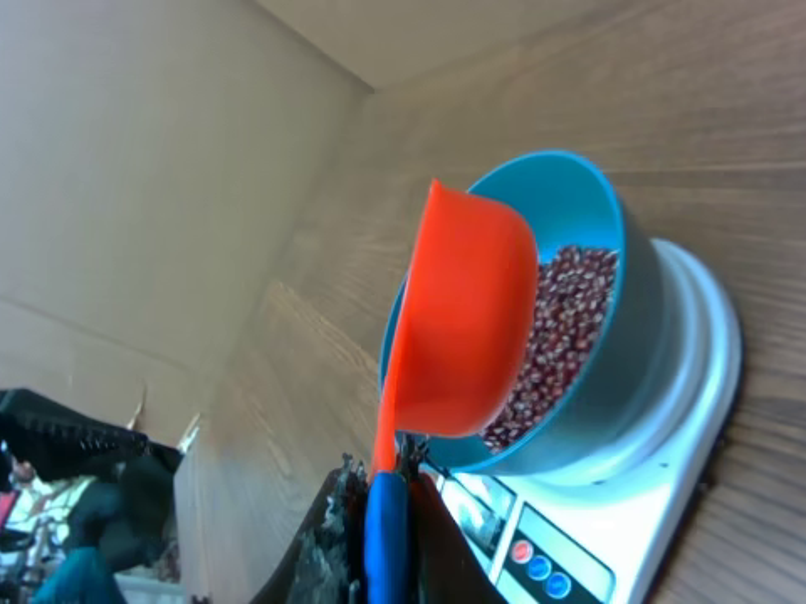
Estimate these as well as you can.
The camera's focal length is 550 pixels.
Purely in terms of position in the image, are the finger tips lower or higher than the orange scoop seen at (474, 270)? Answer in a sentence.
The finger tips are lower in the image.
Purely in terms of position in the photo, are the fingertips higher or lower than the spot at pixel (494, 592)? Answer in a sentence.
In the photo, the fingertips appear higher than the spot at pixel (494, 592).
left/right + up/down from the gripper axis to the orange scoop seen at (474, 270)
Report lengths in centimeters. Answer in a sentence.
In the gripper's own frame, pointing the fingers straight at the orange scoop seen at (474, 270) calls for a shift of 1.6 centimeters right and 2.9 centimeters up.
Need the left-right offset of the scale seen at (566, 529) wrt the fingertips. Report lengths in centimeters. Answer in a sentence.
The arm's lateral step to align the jaws with the scale seen at (566, 529) is 8.4 centimeters right.
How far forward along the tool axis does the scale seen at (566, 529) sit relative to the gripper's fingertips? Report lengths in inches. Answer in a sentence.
To be level with the scale seen at (566, 529), the gripper must still advance 5.1 inches.
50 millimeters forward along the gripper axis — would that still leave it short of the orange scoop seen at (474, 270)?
No
